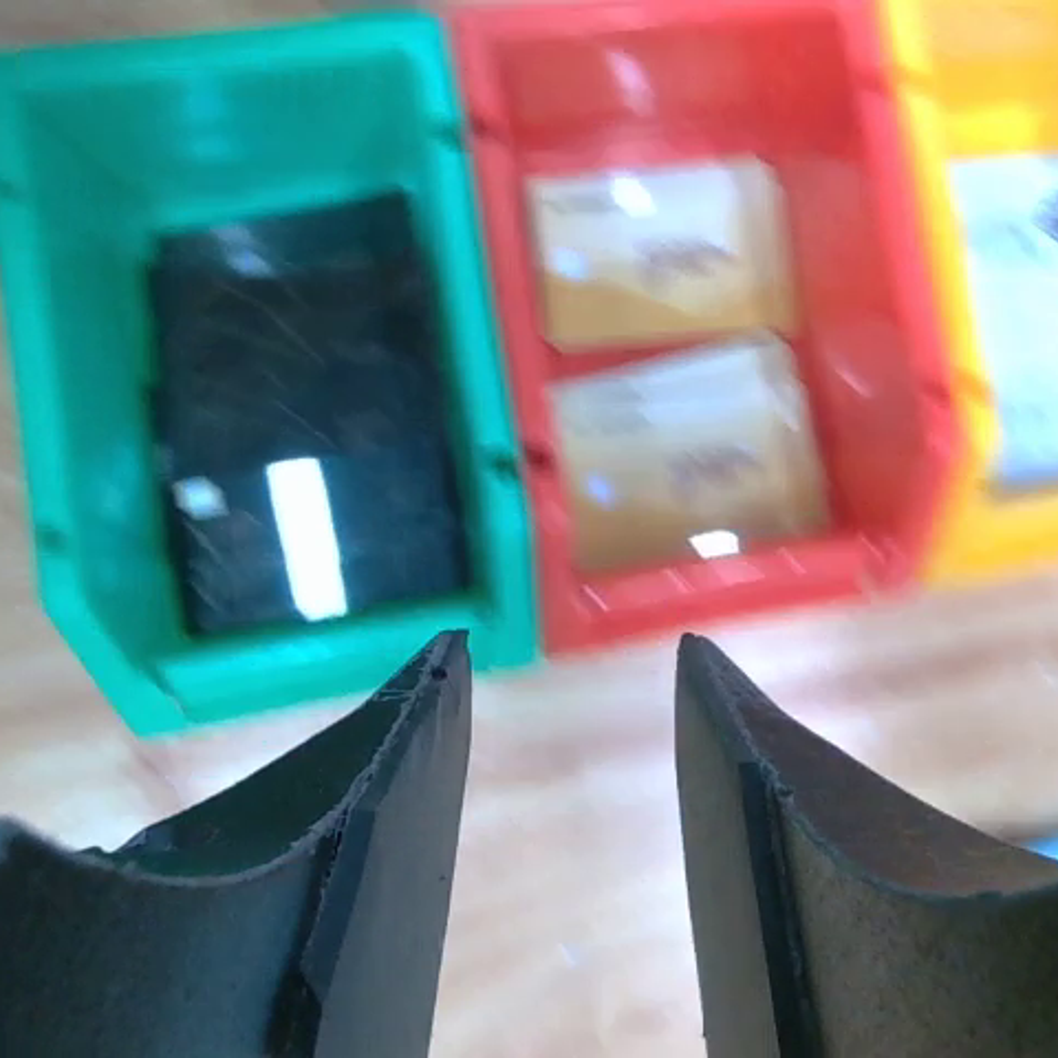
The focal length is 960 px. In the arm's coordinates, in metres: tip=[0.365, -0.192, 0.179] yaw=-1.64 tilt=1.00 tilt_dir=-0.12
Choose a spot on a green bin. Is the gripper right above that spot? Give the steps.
Green bin: pixel (58, 397)
Where the gripper would land: (533, 645)
Error right in the image ≈ -0.120 m
Error up in the image ≈ 0.059 m
Image right, in the arm's axes = (cos(yaw), sin(yaw)) = (cos(-1.64), sin(-1.64)) = (-0.069, -0.998)
Image up, in the arm's axes = (-sin(yaw), cos(yaw)) = (0.998, -0.069)
Move = error right × image right + error up × image up = -0.120 × (-0.069, -0.998) + 0.059 × (0.998, -0.069) = (0.067, 0.116) m
Target = tip + move = (0.365, -0.192) + (0.067, 0.116) = (0.432, -0.076) m
Distance to move = √(0.067² + 0.116²) = 0.134 m
Lined up (within 0.02 m)? 0.134 ≥ 0.02, so no
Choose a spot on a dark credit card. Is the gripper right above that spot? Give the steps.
Dark credit card: pixel (300, 441)
Where the gripper would land: (533, 645)
Error right in the image ≈ -0.074 m
Error up in the image ≈ 0.063 m
Image right, in the arm's axes = (cos(yaw), sin(yaw)) = (cos(-1.64), sin(-1.64)) = (-0.069, -0.998)
Image up, in the arm's axes = (-sin(yaw), cos(yaw)) = (0.998, -0.069)
Move = error right × image right + error up × image up = -0.074 × (-0.069, -0.998) + 0.063 × (0.998, -0.069) = (0.068, 0.070) m
Target = tip + move = (0.365, -0.192) + (0.068, 0.070) = (0.433, -0.122) m
Distance to move = √(0.068² + 0.070²) = 0.098 m
Lined up (within 0.02 m)? 0.098 ≥ 0.02, so no
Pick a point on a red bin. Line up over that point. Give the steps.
Red bin: pixel (706, 596)
Where the gripper would land: (533, 645)
Error right in the image ≈ 0.051 m
Error up in the image ≈ 0.016 m
Image right, in the arm's axes = (cos(yaw), sin(yaw)) = (cos(-1.64), sin(-1.64)) = (-0.069, -0.998)
Image up, in the arm's axes = (-sin(yaw), cos(yaw)) = (0.998, -0.069)
Move = error right × image right + error up × image up = 0.051 × (-0.069, -0.998) + 0.016 × (0.998, -0.069) = (0.012, -0.052) m
Target = tip + move = (0.365, -0.192) + (0.012, -0.052) = (0.377, -0.244) m
Distance to move = √(0.012² + (-0.052)²) = 0.053 m
Lined up before the move (within 0.02 m)? 0.053 ≥ 0.02, so no
